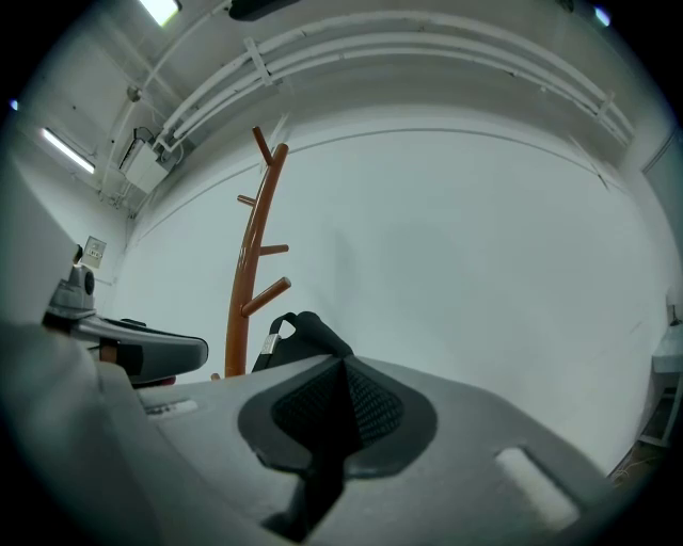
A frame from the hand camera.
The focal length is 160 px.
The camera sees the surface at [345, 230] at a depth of 46.6 cm.
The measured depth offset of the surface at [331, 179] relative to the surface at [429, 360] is 23.9 cm.
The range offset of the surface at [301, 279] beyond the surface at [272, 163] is 15.3 cm.
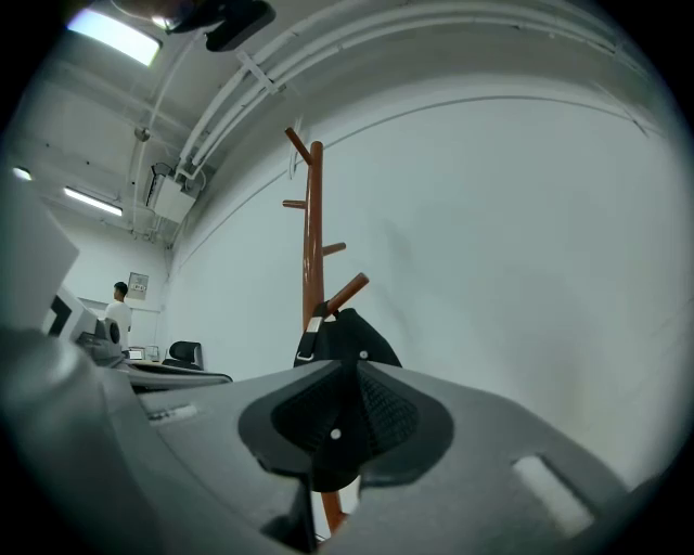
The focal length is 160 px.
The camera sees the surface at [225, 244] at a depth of 96.8 cm.
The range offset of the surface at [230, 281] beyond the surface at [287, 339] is 28.8 cm.
